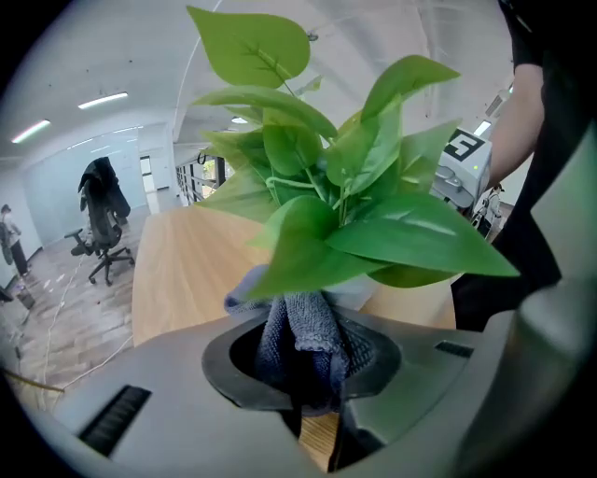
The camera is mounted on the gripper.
I'm trying to figure out if the spot at <204, 303> or the spot at <241, 273> is closer to the camera. Which?
the spot at <204, 303>

Say how far the spot at <204, 303> is from the spot at <241, 273>.
about 74 mm

